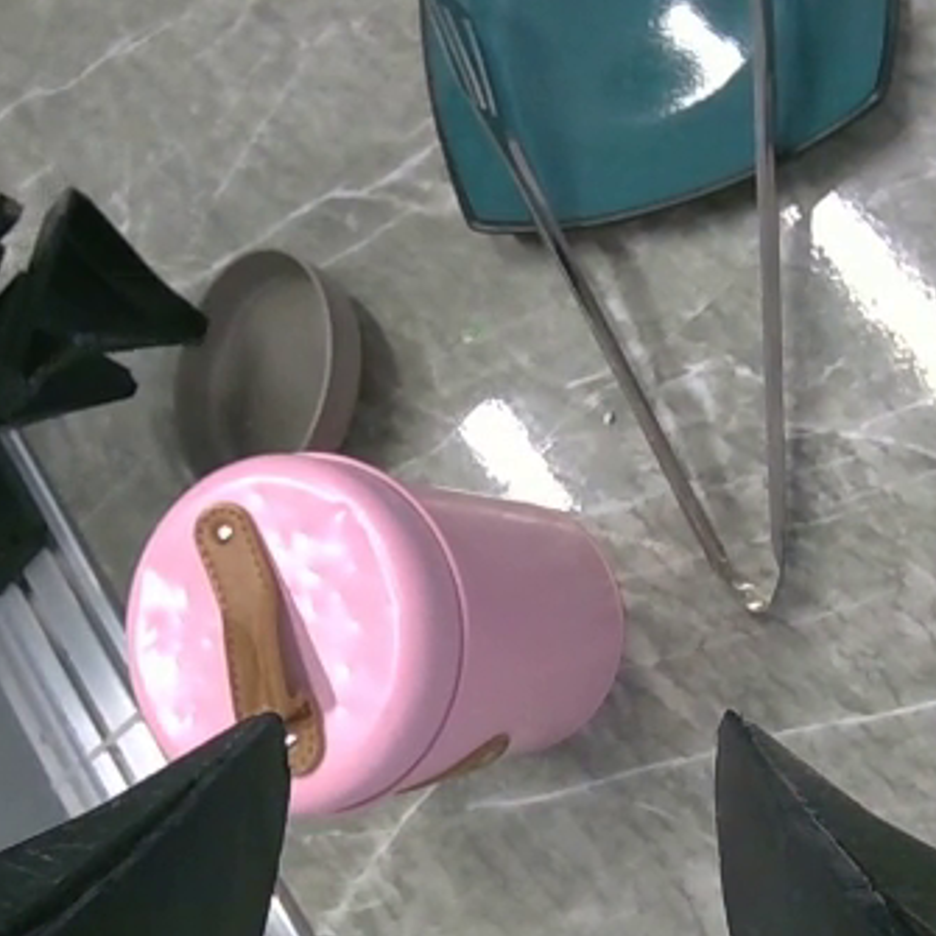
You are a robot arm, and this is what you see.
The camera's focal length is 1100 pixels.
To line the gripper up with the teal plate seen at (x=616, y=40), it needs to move 3.4 cm right.
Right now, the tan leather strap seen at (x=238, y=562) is 18.6 cm from the gripper tips.
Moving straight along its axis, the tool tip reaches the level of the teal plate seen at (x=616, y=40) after 36.0 cm.
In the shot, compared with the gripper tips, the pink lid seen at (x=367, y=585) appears higher.
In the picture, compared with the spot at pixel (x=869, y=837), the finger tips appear higher.
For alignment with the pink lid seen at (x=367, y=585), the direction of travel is left.
